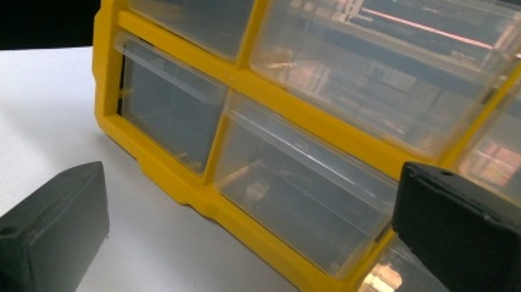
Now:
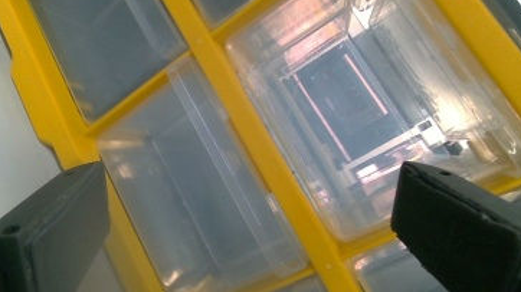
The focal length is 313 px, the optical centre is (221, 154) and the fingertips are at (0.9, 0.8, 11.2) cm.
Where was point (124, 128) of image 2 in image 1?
[226, 164]
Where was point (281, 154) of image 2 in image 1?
[338, 119]
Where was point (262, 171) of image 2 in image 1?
[330, 141]
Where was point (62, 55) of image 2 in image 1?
[162, 140]
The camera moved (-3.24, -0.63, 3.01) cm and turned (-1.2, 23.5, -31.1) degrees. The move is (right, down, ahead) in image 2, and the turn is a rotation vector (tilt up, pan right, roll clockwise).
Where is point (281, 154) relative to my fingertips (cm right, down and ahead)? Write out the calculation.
Match in image 1: (338, 119)
Lens distortion: small
Without the rotation = (338, 119) rotated by (1.2, -23.5, 31.1) degrees = (213, 143)
Disparity in x = 213 − 281 = -68 px
Pixels from centre = 213 − 221 = -8 px
Depth = (focal length × move right − pixels from centre × move ahead) ÷ disparity = (313 × (-3.24) − (-8) × 3.01) ÷ (-68) = (-1014.12 − (-24.08)) ÷ (-68) = -990.04 ÷ (-68) = 14.6 cm
Right of the camera = (x − centre x) × depth ÷ focal length = (281 − 221) × 14.6 ÷ 313 = 2.8 cm
Down from the camera = (y − centre y) × depth ÷ focal length = (154 − 154) × 14.6 ÷ 313 = 0.0 cm
From the fingertips = (right, down, depth) − fingertips = (2.8, 0.0, 14.6) − (0.9, 0.8, 11.2) = (1.9, -0.8, 3.4) cm
Between the fingers? no
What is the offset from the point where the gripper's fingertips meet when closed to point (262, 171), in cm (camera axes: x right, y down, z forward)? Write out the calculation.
Match in image 1: (330, 141)
Lens distortion: small
Without the rotation = (330, 141) rotated by (1.2, -23.5, 31.1) degrees = (197, 157)
Disparity in x = 197 − 262 = -65 px
Pixels from centre = 197 − 221 = -24 px
Depth = (focal length × move right − pixels from centre × move ahead) ÷ disparity = (313 × (-3.24) − (-24) × 3.01) ÷ (-65) = (-1014.12 − (-72.24)) ÷ (-65) = -941.88 ÷ (-65) = 14.5 cm
Right of the camera = (x − centre x) × depth ÷ focal length = (262 − 221) × 14.5 ÷ 313 = 1.9 cm
Down from the camera = (y − centre y) × depth ÷ focal length = (171 − 154) × 14.5 ÷ 313 = 0.8 cm
From the fingertips = (right, down, depth) − fingertips = (1.9, 0.8, 14.5) − (0.9, 0.8, 11.2) = (1.0, 0.0, 3.3) cm
Between the fingers? no
